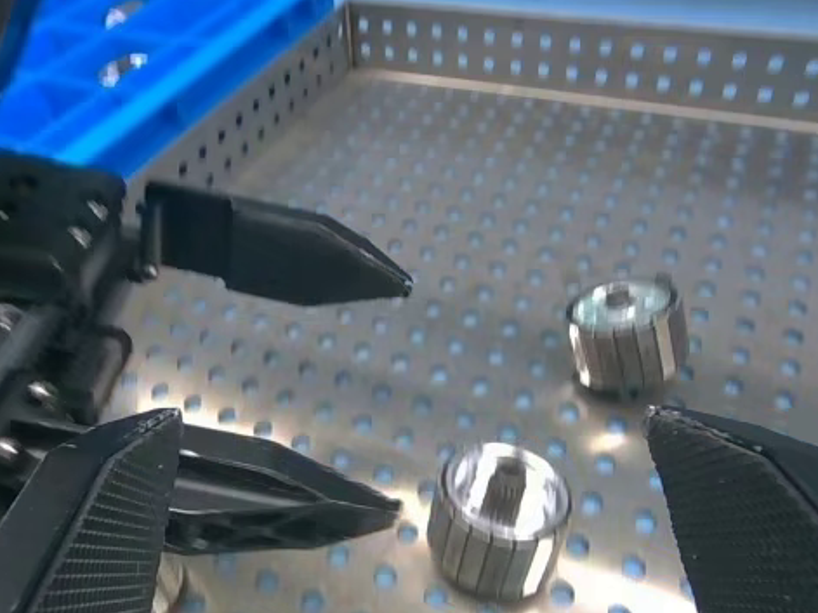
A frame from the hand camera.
Input: What would you say the width of the metal roller at pixel x=501, y=507 is?
Output: 3.3 cm.
Input: What distance is the metal roller at pixel x=501, y=507 from the camera at?
Output: 18.5 cm.
Input: Work out how far the perforated steel tray is from the camera's viewpoint.
Output: 35.4 cm.
